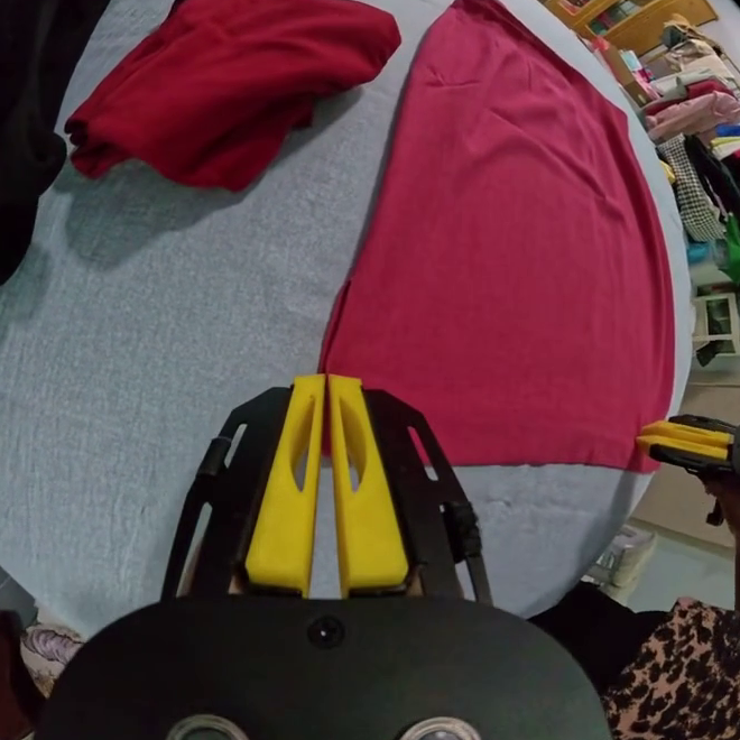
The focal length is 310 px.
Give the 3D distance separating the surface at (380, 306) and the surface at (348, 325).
2.5 cm

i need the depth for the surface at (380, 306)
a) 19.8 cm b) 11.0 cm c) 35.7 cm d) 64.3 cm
a

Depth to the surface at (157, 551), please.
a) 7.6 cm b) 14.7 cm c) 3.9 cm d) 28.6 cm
b

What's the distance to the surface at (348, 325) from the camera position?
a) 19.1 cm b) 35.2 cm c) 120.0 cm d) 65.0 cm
a

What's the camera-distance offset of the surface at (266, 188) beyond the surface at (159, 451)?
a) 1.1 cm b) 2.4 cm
b

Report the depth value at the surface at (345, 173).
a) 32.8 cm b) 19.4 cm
b

